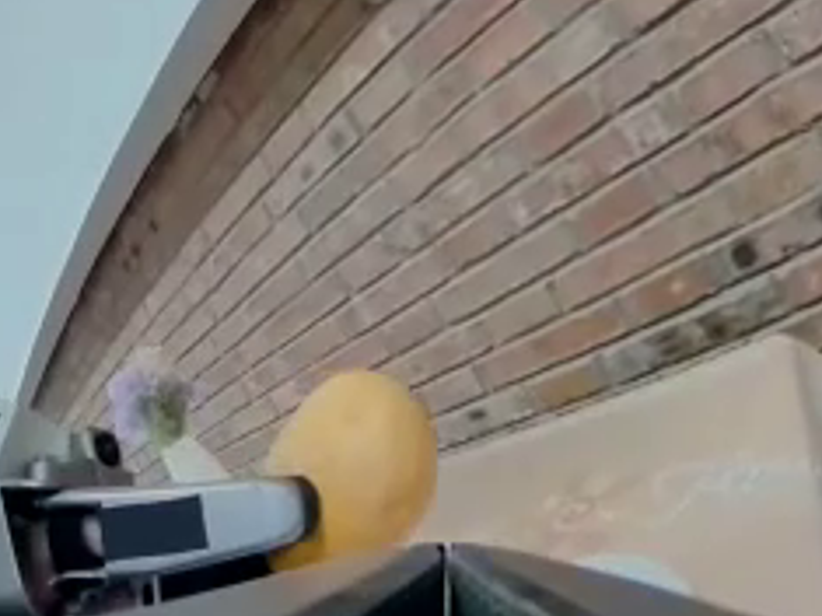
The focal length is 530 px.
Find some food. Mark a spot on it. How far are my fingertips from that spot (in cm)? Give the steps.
Where the fingertips would meet: at (409, 538), depth: about 10.7 cm
Food: at (351, 460), depth: about 19.4 cm
Forward = object depth - fingertip depth = 19.4 - 10.7 = 8.7 cm
Right of the fingertips: about -2.8 cm
Down from the fingertips: about 1.2 cm
Distance = sqrt(forward^2 + right^2 + down^2) = sqrt(8.7^2 + (-2.8)^2 + 1.2^2) = 9.2 cm
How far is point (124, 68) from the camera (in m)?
0.74
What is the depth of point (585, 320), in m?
0.68
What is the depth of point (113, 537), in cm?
16.7
